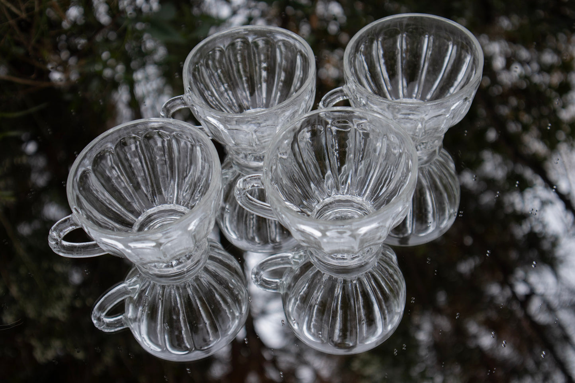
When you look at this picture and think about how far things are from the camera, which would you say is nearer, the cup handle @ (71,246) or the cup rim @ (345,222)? The cup rim.
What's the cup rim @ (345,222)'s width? 8.2 cm.
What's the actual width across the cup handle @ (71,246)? 2.0 cm.
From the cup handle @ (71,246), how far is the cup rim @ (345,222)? 16.9 cm.
